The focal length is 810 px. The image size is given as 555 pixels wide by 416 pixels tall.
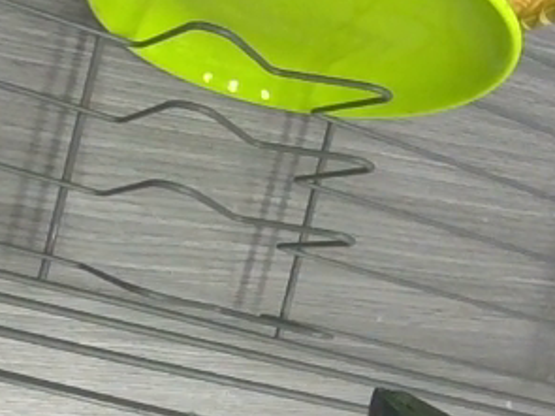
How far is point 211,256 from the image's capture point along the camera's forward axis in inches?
14.63

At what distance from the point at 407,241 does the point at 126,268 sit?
14.5 centimetres

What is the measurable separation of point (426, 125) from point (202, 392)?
0.561ft

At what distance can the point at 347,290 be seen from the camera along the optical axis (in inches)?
15.92

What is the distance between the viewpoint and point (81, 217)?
344mm

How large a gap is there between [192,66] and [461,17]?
117mm

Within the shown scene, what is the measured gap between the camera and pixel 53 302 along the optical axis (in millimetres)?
339

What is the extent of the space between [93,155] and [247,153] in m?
0.072

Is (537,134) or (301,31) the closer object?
(301,31)

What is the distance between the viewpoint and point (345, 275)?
0.403 metres

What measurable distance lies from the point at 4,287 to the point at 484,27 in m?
0.206

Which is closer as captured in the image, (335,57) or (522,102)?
(335,57)

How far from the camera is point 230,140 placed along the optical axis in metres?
0.374

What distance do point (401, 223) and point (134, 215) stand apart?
5.42 inches

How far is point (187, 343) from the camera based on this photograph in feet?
1.205

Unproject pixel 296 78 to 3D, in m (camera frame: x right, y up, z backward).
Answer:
(0.006, 0.050, -0.331)

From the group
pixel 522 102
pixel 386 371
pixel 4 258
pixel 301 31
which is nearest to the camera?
pixel 301 31

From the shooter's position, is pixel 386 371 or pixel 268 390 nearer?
pixel 268 390

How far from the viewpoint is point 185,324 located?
367mm

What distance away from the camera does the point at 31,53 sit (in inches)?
13.08

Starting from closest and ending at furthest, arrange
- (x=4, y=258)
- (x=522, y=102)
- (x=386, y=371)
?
(x=4, y=258), (x=386, y=371), (x=522, y=102)

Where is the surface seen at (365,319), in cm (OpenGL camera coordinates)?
(4.2, -5.6, -41.0)

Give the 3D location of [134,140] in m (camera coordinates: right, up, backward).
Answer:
(-0.063, 0.029, -0.354)
